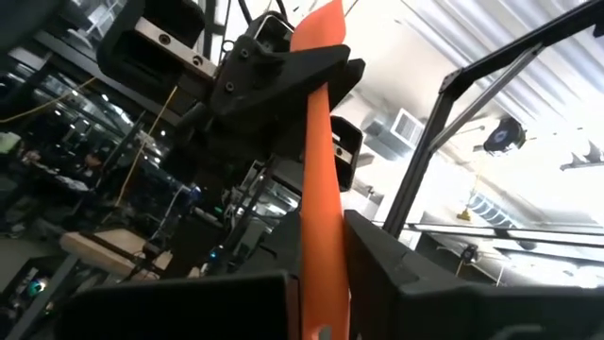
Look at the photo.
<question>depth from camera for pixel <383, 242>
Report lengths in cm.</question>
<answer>7.9 cm.</answer>
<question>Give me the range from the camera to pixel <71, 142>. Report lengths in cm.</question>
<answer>379.3 cm.</answer>
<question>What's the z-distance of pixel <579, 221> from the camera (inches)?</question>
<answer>127.7 in.</answer>
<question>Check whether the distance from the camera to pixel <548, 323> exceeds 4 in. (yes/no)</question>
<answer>No.</answer>
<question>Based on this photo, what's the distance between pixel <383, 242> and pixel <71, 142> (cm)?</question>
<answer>475.4 cm.</answer>
